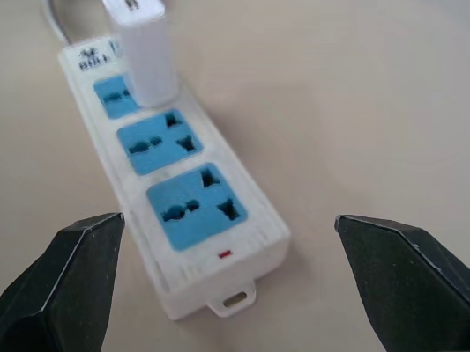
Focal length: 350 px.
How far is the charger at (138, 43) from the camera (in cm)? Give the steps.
Actual size: about 2.3 cm
Endpoints: (122, 49), (167, 33)
Apparent size = sqrt((167 - 122)^2 + (49 - 33)^2) = 48 px
Distance from the camera = focal length * actual size / apparent size = 350 * 2.3 / 48 = 16.8 cm
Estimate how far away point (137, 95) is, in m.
0.19
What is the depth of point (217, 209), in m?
0.15
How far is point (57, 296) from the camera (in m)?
0.06
